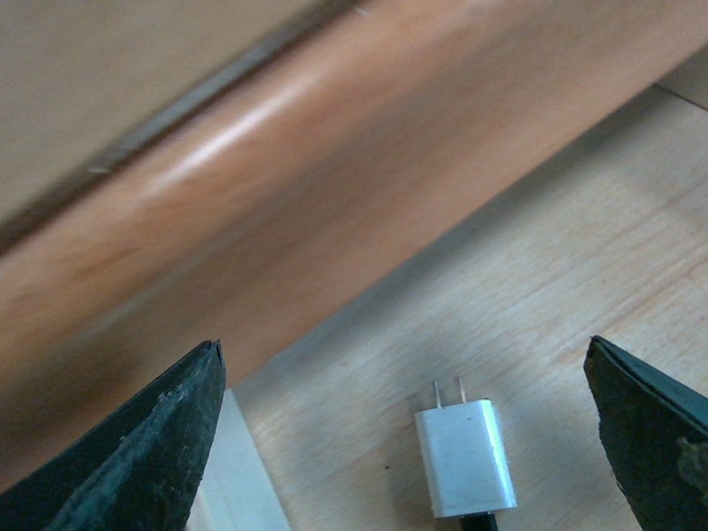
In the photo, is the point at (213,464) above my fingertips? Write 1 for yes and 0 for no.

0

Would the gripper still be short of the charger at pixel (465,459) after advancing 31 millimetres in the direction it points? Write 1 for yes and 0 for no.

1

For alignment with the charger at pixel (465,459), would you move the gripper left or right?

right

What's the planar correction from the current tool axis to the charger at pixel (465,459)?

right by 43 millimetres, down by 109 millimetres

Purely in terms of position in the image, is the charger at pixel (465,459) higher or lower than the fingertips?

lower

